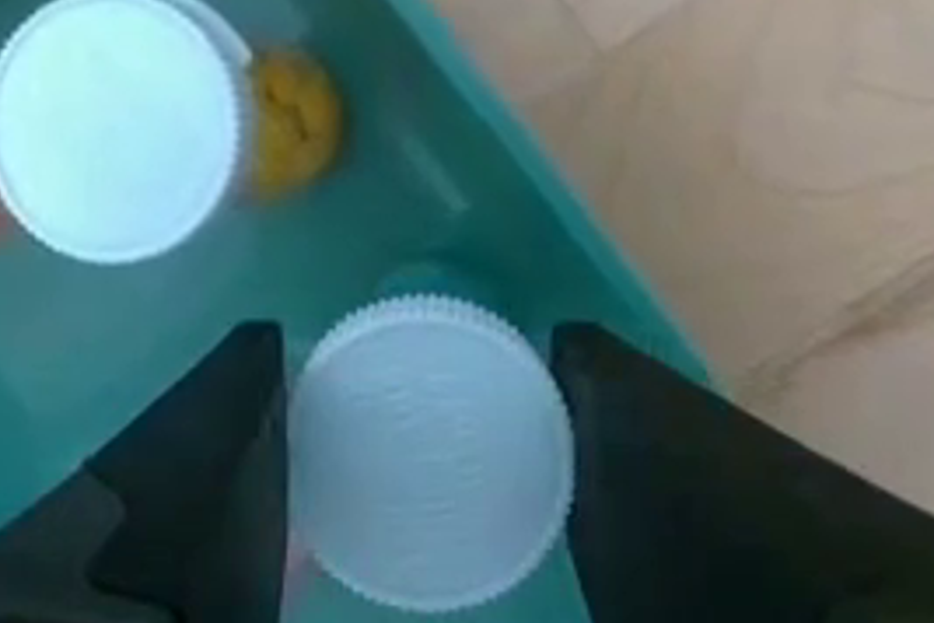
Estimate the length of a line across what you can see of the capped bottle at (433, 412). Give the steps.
True span ≈ 2.8 cm
Edges: (433, 295), (433, 614)
Span in the image = 614 − 295 = 319 px
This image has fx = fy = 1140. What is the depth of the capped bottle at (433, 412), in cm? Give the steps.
Distance from the camera = focal length × true span ÷ span in the image = 1140 × 2.8 ÷ 319 = 10.0 cm
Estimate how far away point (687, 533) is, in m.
0.07
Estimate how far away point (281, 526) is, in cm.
9.4
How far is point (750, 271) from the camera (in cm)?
15.4
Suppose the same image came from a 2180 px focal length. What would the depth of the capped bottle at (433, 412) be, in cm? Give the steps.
Distance from the camera = focal length × true span ÷ span in the image = 2180 × 2.8 ÷ 319 = 19.1 cm
